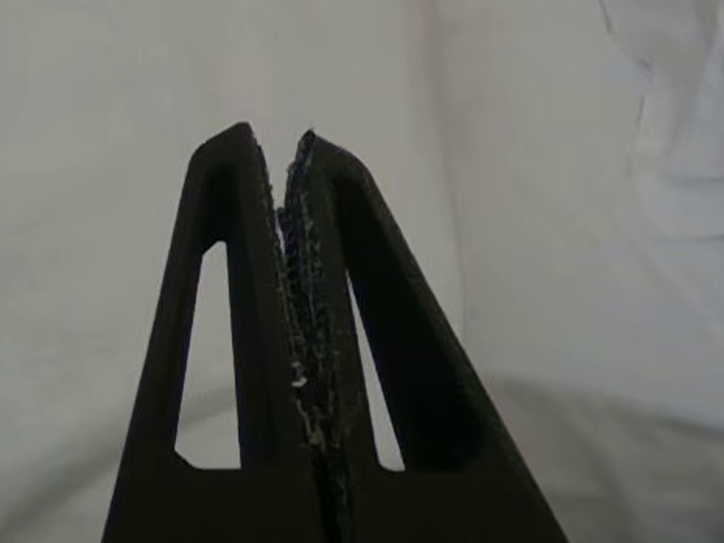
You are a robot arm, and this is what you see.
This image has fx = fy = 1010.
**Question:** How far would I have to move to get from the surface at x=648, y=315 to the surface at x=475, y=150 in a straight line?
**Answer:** ~12 centimetres

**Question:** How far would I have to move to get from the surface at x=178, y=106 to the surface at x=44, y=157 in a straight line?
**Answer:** ~6 centimetres

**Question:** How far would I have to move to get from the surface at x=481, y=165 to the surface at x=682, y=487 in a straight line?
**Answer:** ~18 centimetres

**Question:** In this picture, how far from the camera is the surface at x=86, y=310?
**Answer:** ~37 centimetres

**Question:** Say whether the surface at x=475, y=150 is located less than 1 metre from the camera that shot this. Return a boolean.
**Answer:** true

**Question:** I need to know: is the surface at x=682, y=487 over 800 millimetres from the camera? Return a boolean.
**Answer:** false

